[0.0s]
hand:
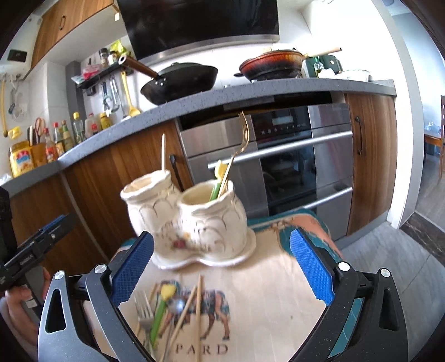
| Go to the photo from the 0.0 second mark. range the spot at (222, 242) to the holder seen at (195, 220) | 4 centimeters. |
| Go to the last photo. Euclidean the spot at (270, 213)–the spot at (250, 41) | 100 centimeters. |
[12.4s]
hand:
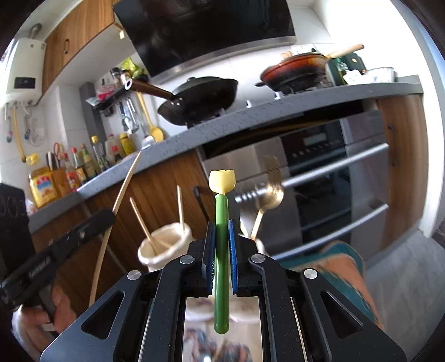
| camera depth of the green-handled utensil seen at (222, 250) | 11 centimeters. |
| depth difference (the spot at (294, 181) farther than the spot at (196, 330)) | 18 centimeters. |
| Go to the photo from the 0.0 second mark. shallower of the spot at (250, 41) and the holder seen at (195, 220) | The holder seen at (195, 220). |
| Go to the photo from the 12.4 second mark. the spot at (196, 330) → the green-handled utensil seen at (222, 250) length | 21 centimeters. |
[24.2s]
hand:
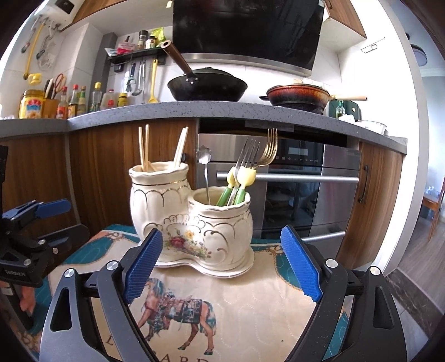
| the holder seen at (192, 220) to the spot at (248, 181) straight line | 9 centimeters. |
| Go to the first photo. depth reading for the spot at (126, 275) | 7 centimeters. |
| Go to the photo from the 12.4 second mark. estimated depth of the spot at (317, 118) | 43 centimeters. |
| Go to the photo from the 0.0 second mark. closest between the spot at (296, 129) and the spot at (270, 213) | The spot at (296, 129). |
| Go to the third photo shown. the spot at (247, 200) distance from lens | 20 centimeters. |
